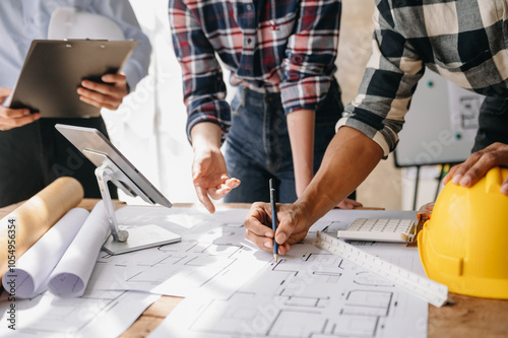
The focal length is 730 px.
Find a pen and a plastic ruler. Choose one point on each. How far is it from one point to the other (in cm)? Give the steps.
Pen: pixel (273, 219), depth ≈ 136.2 cm
Plastic ruler: pixel (385, 270), depth ≈ 122.3 cm
Difference in the image plane ≈ 19.9 cm
Depth difference = 136.2 - 122.3 = 13.9 cm
Total distance = √(difference in the image plane² + depth difference²) = √(19.9² + 13.9²) = 24.3 cm
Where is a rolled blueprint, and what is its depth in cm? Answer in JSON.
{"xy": [80, 256], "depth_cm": 127.0}
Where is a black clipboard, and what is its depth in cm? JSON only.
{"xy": [66, 74], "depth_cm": 176.3}
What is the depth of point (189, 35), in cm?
179.3
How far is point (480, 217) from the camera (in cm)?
113.9
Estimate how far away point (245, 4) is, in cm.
173.6
